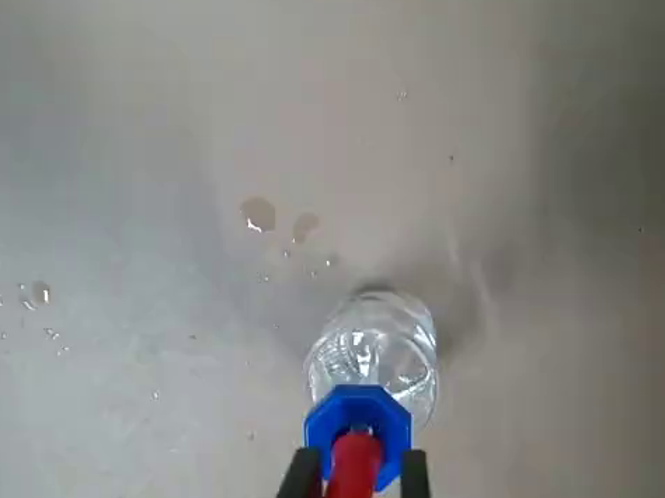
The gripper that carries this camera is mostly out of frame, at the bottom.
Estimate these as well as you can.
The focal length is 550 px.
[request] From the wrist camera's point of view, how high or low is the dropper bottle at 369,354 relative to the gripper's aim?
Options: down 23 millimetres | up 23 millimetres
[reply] up 23 millimetres
